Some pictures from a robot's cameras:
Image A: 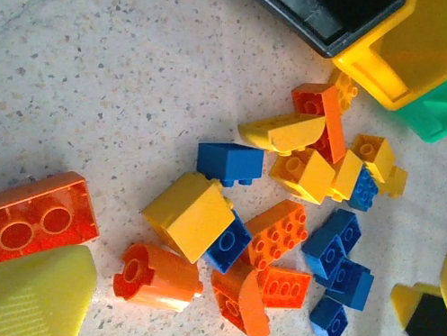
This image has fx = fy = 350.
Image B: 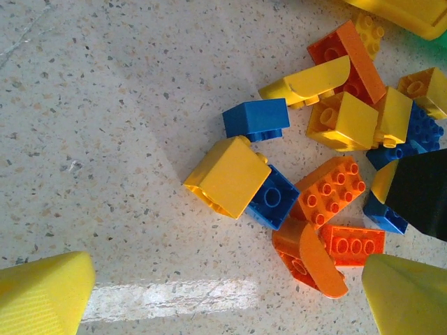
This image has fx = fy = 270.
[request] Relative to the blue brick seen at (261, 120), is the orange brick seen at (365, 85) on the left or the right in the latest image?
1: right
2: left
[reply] 1
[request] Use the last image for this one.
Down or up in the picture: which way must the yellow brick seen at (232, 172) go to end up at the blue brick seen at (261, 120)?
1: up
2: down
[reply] 1
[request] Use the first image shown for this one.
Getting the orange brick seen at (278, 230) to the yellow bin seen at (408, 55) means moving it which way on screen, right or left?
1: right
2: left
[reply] 1
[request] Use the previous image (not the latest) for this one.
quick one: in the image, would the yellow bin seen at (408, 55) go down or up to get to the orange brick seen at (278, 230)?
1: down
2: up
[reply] 1
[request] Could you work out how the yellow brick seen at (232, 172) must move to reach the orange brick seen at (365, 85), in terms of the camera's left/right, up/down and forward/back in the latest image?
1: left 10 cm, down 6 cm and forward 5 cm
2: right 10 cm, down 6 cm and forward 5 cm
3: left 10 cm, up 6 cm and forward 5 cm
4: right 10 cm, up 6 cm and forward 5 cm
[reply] 4
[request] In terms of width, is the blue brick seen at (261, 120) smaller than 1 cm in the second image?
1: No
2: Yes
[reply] 1
